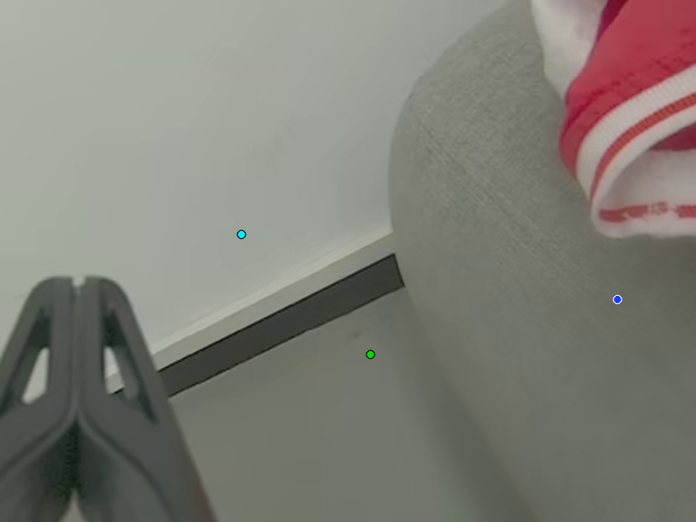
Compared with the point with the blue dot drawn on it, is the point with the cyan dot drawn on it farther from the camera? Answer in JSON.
{"answer": true}
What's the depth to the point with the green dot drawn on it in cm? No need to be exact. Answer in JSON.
{"answer_cm": 79}
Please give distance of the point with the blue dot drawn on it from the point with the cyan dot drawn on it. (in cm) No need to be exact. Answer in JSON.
{"answer_cm": 48}
